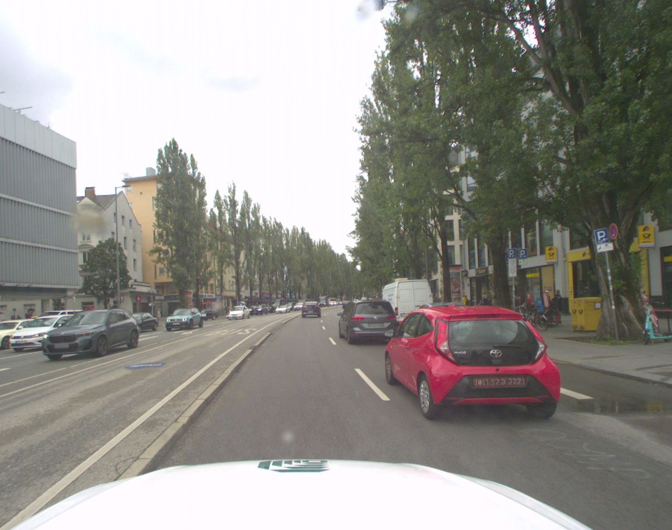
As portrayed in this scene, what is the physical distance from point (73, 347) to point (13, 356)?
179 inches

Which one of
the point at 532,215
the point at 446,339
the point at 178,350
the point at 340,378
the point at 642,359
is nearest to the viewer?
the point at 446,339

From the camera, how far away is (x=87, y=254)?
52.1 metres

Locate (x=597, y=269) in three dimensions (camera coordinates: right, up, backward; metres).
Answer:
(8.44, -0.23, -15.17)

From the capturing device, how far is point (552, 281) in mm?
32076

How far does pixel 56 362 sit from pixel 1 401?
22.7 ft

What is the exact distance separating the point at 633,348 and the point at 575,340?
281 cm

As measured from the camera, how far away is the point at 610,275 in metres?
13.3

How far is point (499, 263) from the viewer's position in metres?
22.2

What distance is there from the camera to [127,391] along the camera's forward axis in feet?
21.3

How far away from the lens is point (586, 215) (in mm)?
16165

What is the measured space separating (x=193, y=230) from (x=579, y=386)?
56905mm

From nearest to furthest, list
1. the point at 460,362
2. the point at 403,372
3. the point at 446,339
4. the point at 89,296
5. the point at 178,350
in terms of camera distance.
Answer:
the point at 460,362, the point at 446,339, the point at 403,372, the point at 178,350, the point at 89,296

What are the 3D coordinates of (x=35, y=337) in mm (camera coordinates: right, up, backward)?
(-13476, -3186, -17358)

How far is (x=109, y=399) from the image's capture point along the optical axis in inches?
231

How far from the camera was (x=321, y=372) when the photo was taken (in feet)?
29.3

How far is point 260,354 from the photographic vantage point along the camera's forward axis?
12093 mm

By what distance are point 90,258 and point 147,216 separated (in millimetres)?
24019

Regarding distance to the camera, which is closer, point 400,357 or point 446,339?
point 446,339

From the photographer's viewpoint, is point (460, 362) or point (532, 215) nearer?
point (460, 362)

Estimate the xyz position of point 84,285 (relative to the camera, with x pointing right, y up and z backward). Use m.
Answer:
(-32.92, -2.56, -51.86)

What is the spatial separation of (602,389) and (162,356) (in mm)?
10037

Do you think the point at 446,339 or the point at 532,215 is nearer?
the point at 446,339
